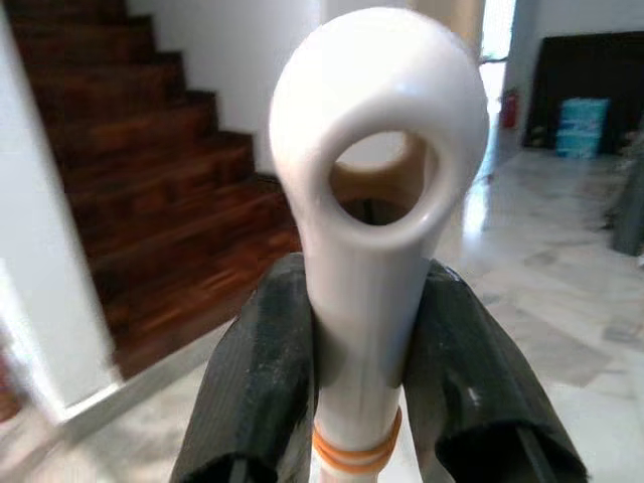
Where along the depth axis is the spot at pixel column 320, row 444, counting from the camera? Answer in meters.

0.100

Range to the spot at pixel column 58, row 279? Answer in meters.

0.861

Check whether the spot at pixel column 387, row 332 lies at a greater depth than the spot at pixel column 35, row 434. Yes or no?

no

Tell me how far it is between the spot at pixel column 113, row 466 and the spot at pixel column 482, row 316. Answer in meters.

1.079

camera to the spot at pixel column 113, row 466 longer than camera to the spot at pixel column 482, row 316? Yes or no?

yes

